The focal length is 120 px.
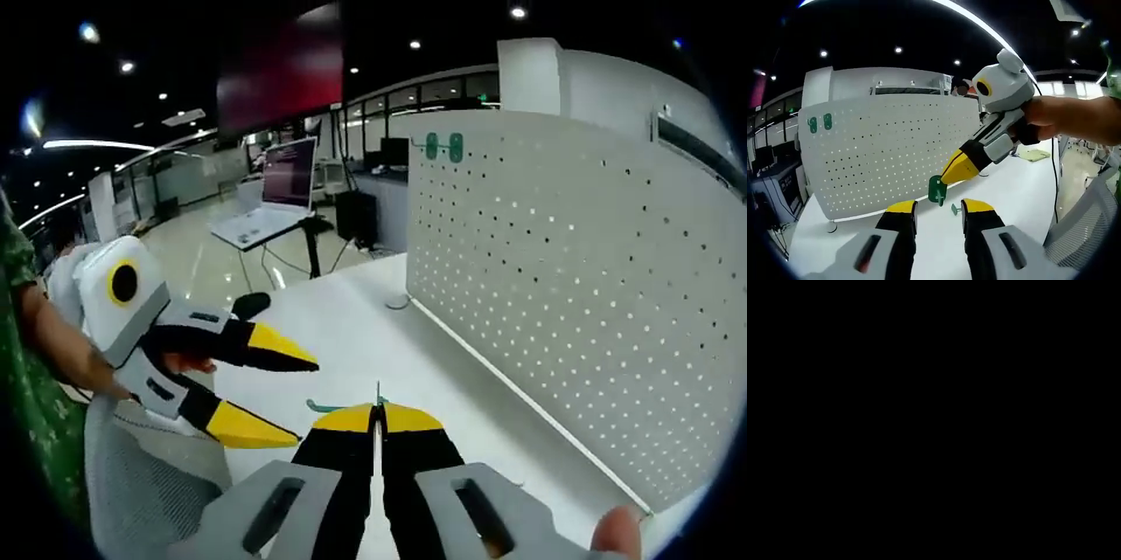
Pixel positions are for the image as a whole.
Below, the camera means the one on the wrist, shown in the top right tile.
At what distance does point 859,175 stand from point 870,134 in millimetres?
126

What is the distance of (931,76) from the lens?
3162mm

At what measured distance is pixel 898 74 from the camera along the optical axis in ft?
8.65

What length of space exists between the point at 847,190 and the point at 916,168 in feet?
0.79

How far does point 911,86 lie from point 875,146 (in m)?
2.27

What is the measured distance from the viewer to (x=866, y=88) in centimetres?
223.9

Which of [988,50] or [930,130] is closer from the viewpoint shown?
[930,130]

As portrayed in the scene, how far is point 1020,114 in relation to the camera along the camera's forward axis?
0.12 metres

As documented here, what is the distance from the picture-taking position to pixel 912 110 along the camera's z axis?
37.8 cm

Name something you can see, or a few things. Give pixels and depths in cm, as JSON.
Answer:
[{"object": "worktop", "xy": [1010, 180], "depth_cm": 45.9}, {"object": "green hook", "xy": [936, 190], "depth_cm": 15.5}, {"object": "spare", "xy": [955, 207], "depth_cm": 33.0}, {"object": "pegboard", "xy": [881, 151], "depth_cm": 33.7}]

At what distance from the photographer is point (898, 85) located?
2.12m

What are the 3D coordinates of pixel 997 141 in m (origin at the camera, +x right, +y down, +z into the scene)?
(0.064, -0.002, 0.119)

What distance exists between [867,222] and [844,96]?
2766mm

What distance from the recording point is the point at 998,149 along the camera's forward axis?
0.12m

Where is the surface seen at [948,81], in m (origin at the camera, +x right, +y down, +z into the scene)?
(0.301, -1.577, 2.847)

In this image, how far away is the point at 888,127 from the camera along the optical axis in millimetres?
340

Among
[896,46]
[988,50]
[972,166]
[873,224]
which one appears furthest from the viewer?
[988,50]

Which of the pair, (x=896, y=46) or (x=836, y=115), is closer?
(x=836, y=115)
